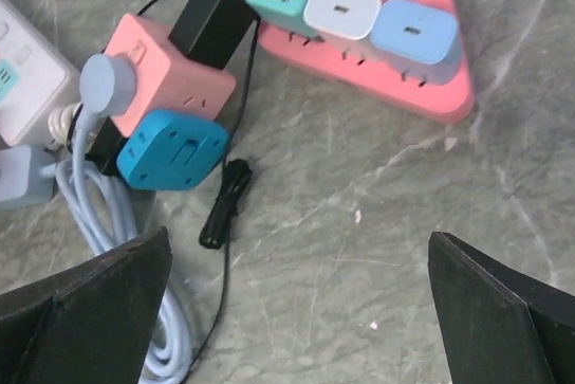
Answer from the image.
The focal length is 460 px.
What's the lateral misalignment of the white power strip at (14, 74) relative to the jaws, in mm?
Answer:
Left: 251 mm.
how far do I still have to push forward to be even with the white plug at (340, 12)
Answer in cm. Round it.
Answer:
15 cm.
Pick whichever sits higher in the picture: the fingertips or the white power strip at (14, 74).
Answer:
The white power strip at (14, 74).
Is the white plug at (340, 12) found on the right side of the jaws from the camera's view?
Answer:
Yes.
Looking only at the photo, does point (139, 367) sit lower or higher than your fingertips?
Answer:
Lower.
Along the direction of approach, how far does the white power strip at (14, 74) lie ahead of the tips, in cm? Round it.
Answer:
24 cm.
